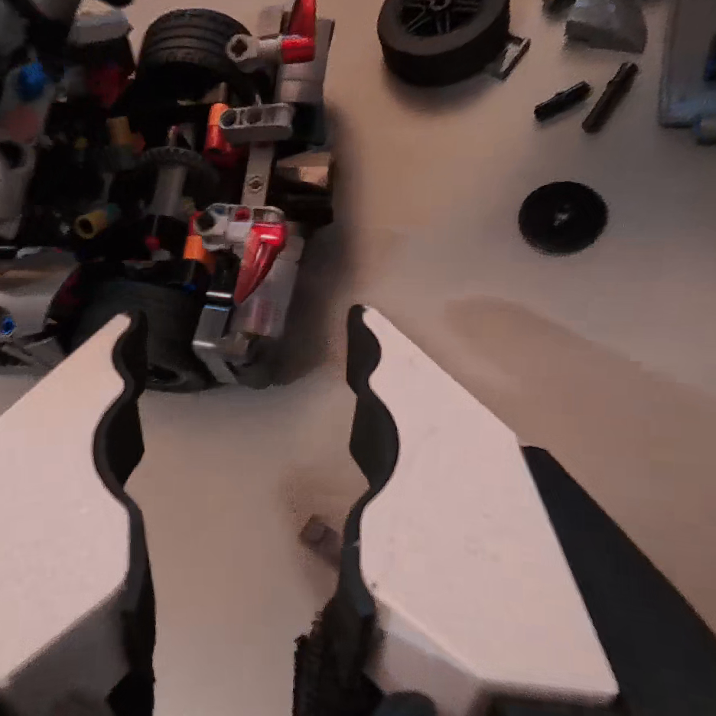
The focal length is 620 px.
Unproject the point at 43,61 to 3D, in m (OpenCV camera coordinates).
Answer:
(-0.068, -0.063, 0.124)

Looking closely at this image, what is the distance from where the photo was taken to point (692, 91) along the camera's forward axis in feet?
0.68

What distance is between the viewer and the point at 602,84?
22.0 cm

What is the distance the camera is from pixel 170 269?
18.2 centimetres

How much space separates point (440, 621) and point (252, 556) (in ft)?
0.41

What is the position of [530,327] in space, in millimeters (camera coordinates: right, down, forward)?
(49, -8, 197)

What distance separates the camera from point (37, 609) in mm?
62

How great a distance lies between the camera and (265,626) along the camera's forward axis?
0.581 ft

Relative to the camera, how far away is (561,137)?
216mm

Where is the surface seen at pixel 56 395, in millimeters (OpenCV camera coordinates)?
(-50, 6, 95)

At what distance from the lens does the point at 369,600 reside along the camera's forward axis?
0.07 meters

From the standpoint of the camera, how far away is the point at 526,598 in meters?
0.07

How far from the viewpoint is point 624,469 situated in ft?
0.59
